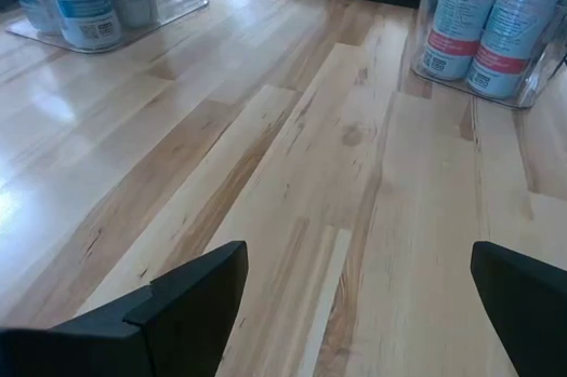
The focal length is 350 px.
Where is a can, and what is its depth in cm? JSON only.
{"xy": [451, 21], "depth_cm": 37.0}
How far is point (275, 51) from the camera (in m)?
0.431
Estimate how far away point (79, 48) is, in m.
0.388
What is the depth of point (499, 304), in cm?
9.2
